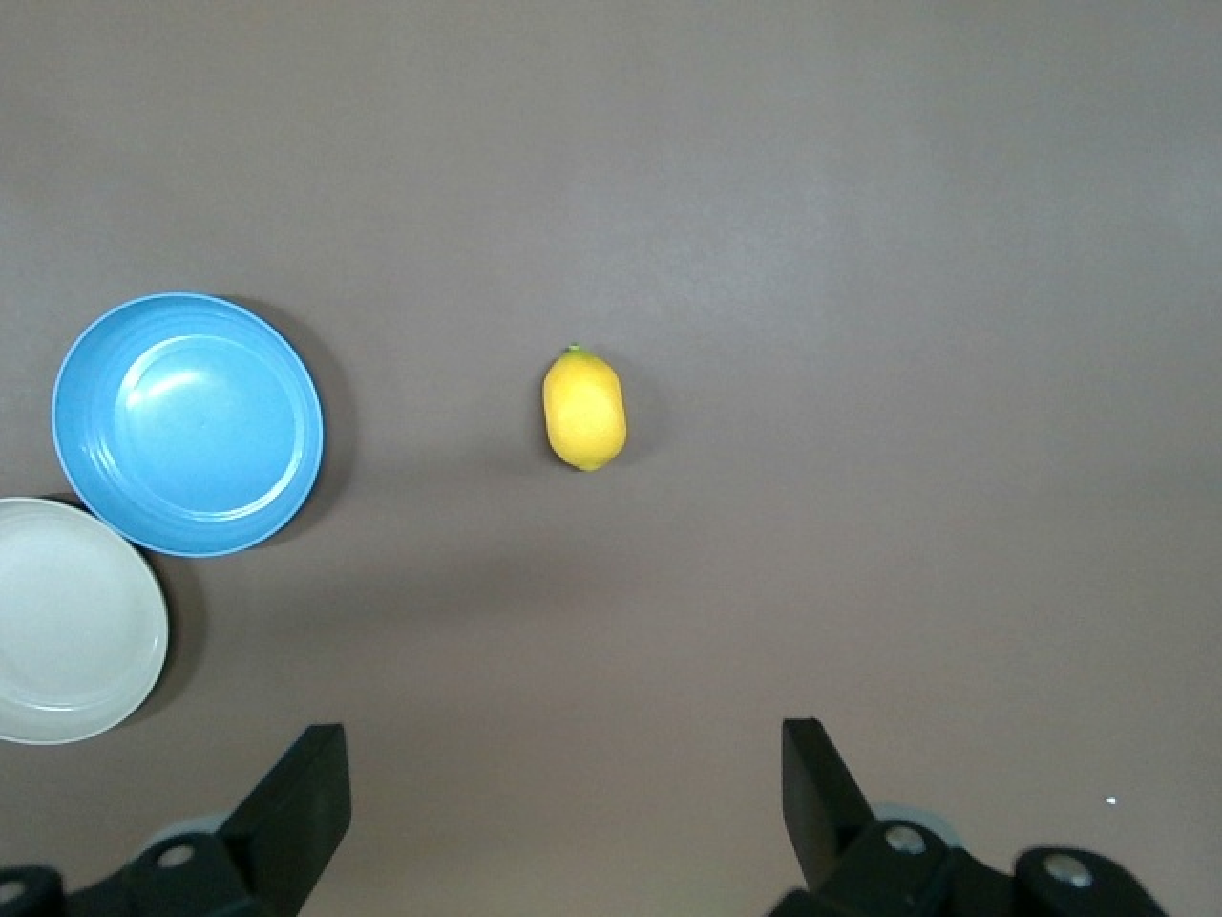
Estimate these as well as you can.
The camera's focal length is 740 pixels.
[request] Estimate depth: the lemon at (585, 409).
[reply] 52cm
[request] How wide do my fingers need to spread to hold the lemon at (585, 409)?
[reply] 6cm
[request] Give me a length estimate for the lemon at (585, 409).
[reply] 9cm
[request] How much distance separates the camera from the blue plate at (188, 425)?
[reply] 56cm
